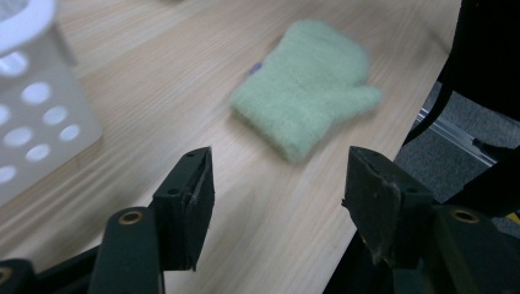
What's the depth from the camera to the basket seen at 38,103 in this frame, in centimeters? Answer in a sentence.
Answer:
The range from the camera to the basket seen at 38,103 is 10.4 centimeters.
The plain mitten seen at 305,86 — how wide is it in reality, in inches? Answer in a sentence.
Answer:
Edge to edge, the plain mitten seen at 305,86 spans 2.7 inches.
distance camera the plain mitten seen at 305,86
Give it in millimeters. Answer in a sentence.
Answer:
The estimated depth of the plain mitten seen at 305,86 from the camera is 172 millimeters.
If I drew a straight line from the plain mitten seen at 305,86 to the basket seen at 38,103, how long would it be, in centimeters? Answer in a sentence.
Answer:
In the real scene, the plain mitten seen at 305,86 and the basket seen at 38,103 are separated by 13.7 centimeters, point to point.
